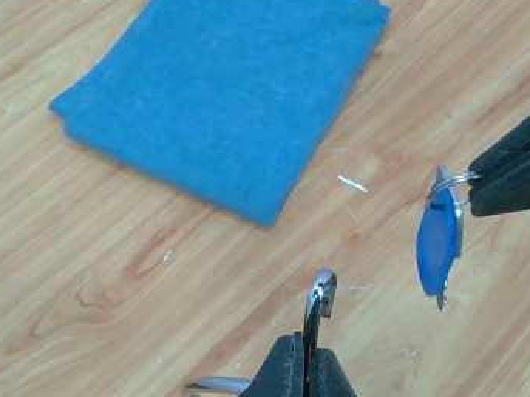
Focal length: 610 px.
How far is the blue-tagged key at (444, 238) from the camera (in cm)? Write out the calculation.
True size ≈ 1.2 cm
Edges: (417, 232), (462, 243)
Size in the image = sqrt((462 - 417)^2 + (243 - 232)^2) = 46 px
Depth = focal length * true size / size in the image = 610 * 1.2 / 46 = 15.9 cm
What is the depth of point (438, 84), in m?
0.525
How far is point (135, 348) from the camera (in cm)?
43.2
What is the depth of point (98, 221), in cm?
47.0
